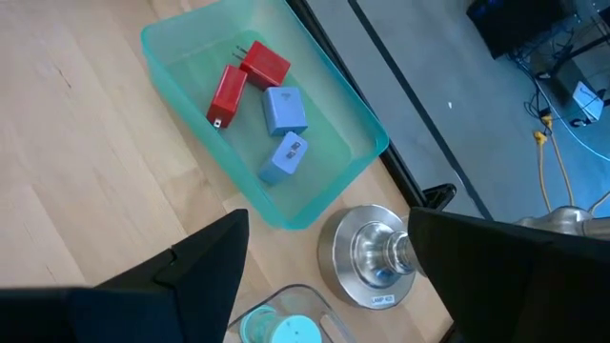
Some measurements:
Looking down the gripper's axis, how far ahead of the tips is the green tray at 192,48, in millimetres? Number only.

304

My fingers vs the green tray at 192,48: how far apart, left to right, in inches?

left by 5.8

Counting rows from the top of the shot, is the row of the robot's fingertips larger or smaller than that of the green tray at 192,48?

larger

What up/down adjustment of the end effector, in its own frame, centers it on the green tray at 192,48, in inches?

up by 2.5

